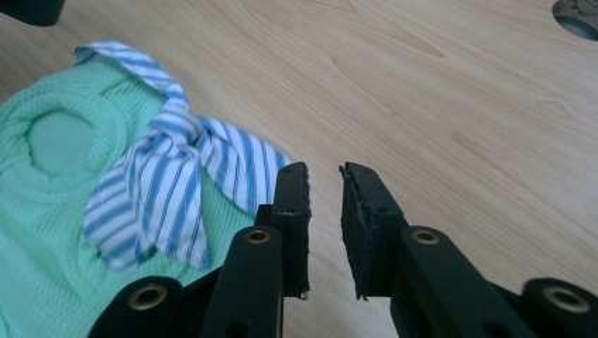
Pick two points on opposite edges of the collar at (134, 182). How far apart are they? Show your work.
Real size ≈ 7.9 cm
Endpoints: (90, 243), (188, 109)
Apparent size = sqrt((188 - 90)^2 + (243 - 109)^2) = 166 px
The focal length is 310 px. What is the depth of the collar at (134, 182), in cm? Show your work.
Depth = focal length * real size / apparent size = 310 * 7.9 / 166 = 14.8 cm
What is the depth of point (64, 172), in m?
0.164
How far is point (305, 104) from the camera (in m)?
0.188
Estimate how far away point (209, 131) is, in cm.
16.6
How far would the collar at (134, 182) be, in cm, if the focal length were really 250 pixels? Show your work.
Depth = focal length * real size / apparent size = 250 * 7.9 / 166 = 11.9 cm
